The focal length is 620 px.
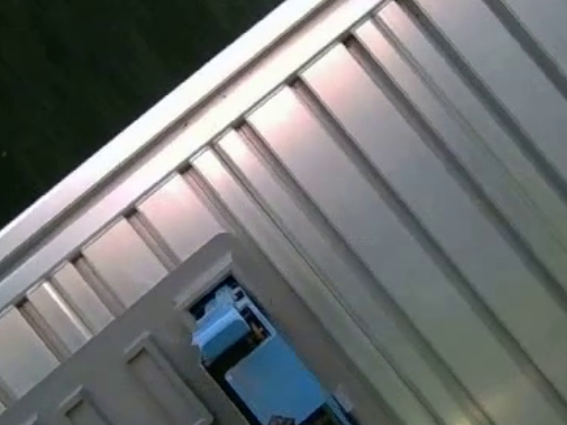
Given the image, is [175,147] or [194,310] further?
[175,147]

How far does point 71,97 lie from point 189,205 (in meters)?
0.887

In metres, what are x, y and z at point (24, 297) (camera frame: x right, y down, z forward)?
(-0.146, 0.048, 0.336)

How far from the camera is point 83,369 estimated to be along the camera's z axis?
32.8cm

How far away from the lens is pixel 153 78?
1152 mm

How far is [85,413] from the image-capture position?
0.321 metres

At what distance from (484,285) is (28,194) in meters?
0.962

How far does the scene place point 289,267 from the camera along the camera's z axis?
0.350 metres

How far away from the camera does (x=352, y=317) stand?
1.164ft

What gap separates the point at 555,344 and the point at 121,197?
258 millimetres

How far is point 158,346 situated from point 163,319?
0.014 m

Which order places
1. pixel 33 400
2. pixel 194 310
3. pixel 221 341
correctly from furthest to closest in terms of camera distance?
pixel 33 400 > pixel 194 310 > pixel 221 341

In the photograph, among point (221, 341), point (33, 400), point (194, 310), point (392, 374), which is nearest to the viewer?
point (221, 341)

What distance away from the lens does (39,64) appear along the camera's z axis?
113.0 cm

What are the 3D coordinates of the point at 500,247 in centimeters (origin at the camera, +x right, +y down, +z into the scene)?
(12.2, 2.0, 36.3)

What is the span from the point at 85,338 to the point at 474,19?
11.26 inches

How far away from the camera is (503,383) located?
0.362 m

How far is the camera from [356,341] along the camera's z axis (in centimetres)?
35.3

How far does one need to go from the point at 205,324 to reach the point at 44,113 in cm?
104.7

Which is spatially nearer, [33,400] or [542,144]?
[33,400]

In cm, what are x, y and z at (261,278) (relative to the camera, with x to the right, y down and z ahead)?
(-1.3, 3.7, 34.6)

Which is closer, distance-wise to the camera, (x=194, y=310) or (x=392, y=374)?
(x=194, y=310)

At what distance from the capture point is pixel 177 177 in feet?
1.133
